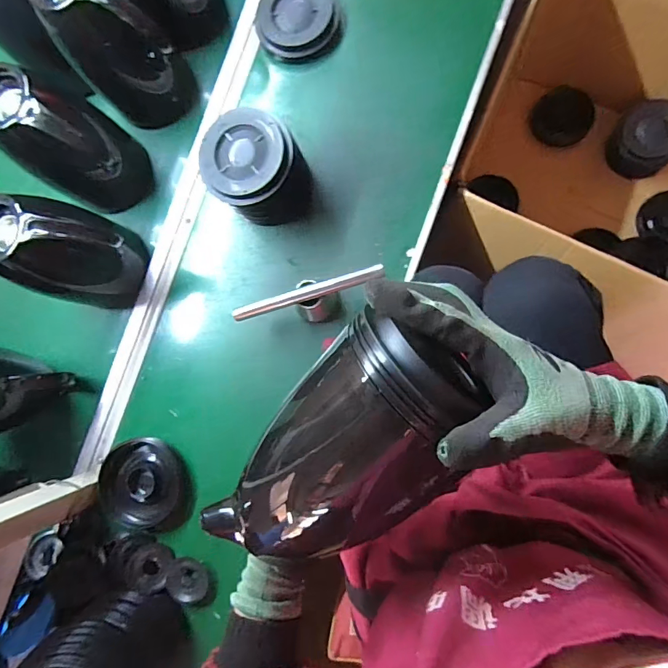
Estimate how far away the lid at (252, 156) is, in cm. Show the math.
Opposite edges: (245, 107), (245, 205)
Actual size ~ 12.2 cm
Apparent size = 205 - 107 = 98 px
Focal length ~ 420 px
Depth = focal length * actual size / apparent size = 420 * 12.2 / 98 = 52.3 cm
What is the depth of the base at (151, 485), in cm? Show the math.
Opposite edges: (97, 485), (193, 485)
Actual size ~ 13.6 cm
Apparent size = 193 - 97 = 96 px
Depth = focal length * actual size / apparent size = 420 * 13.6 / 96 = 59.5 cm
